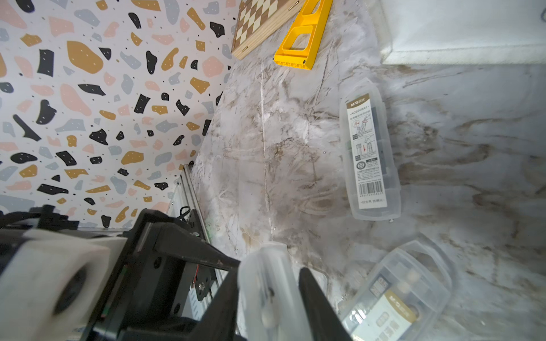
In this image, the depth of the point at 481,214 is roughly 5.3 inches.
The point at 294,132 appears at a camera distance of 11.6 inches.
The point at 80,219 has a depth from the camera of 23.7 inches.
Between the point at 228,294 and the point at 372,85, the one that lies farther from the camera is the point at 372,85.
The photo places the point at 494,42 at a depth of 5.7 inches.
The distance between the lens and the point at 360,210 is 7.9 inches.
